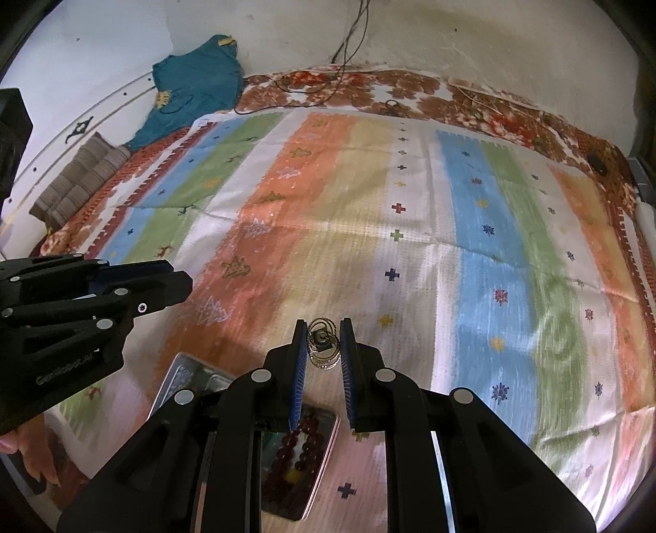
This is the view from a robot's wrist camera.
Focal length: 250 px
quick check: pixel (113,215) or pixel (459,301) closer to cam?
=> pixel (459,301)
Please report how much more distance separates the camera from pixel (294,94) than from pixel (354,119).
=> approx. 131 mm
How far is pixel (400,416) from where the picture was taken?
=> approx. 59 mm
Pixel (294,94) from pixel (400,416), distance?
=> approx. 862 mm
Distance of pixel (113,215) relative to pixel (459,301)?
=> approx. 673 mm
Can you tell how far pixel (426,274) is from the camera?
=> approx. 276 mm
